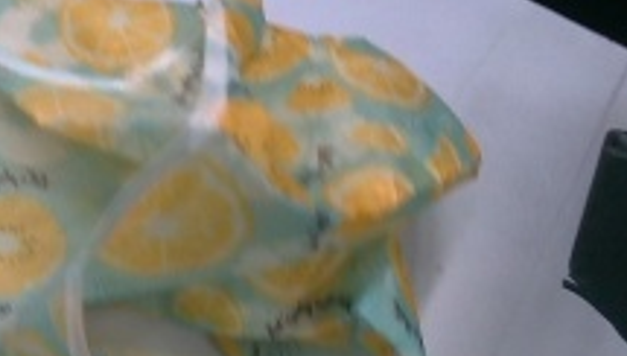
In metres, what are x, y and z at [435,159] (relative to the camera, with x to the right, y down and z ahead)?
(0.048, -0.007, 0.265)

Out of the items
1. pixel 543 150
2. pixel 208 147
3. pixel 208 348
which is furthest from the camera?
pixel 543 150

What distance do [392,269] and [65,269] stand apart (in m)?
0.13

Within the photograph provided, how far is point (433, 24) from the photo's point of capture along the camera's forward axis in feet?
1.63

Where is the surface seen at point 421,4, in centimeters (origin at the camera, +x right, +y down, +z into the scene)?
(8.0, -13.3, 51.1)

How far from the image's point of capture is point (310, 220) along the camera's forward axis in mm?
230

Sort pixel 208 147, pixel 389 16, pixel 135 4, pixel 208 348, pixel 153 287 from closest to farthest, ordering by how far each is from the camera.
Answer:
pixel 208 147 < pixel 153 287 < pixel 135 4 < pixel 208 348 < pixel 389 16

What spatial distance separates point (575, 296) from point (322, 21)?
0.805ft

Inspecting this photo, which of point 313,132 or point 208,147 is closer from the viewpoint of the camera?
point 208,147

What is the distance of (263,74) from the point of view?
0.858 feet

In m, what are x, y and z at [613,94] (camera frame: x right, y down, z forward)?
(0.216, -0.060, 0.501)

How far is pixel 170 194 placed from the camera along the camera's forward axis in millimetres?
223

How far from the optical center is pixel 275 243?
23.7 centimetres

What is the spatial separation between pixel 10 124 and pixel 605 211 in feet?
0.70

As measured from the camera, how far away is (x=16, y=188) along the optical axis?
23.0 cm

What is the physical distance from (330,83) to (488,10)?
0.993 feet

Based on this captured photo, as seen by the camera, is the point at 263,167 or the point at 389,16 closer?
the point at 263,167

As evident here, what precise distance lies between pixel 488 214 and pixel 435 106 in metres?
0.13

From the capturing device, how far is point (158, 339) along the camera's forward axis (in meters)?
0.28

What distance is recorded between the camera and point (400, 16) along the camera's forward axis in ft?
1.63

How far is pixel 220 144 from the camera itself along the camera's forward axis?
0.22 m

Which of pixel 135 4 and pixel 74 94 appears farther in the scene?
pixel 135 4

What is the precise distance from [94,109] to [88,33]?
0.05 meters
